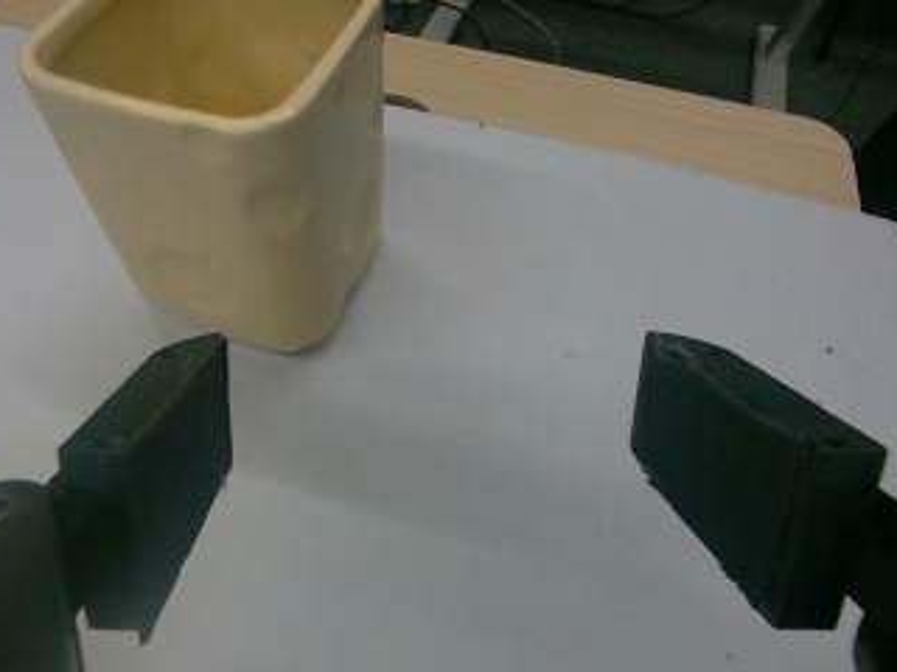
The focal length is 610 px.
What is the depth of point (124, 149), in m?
0.16
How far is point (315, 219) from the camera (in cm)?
17.6
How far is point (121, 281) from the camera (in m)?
0.26
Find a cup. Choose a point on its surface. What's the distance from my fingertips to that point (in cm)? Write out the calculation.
Where the fingertips would meet: at (425, 370), depth ≈ 11.2 cm
Cup: at (231, 152), depth ≈ 14.4 cm
Ahead = object depth − fingertip depth = 14.4 − 11.2 = 3.2 cm
Right of the fingertips ≈ -4.3 cm
Down from the fingertips ≈ -5.0 cm
Distance = √(ahead² + right² + down²) = √(3.2² + (-4.3)² + (-5.0)²) = 7.3 cm
